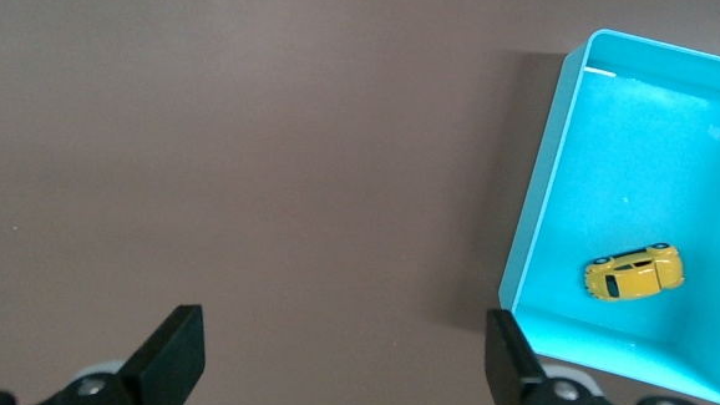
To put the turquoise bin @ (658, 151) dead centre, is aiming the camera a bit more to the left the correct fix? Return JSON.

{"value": "no"}

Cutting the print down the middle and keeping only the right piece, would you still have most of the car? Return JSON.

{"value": "yes"}

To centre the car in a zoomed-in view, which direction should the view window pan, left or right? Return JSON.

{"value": "right"}

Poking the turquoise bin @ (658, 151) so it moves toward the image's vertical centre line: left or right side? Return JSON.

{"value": "right"}

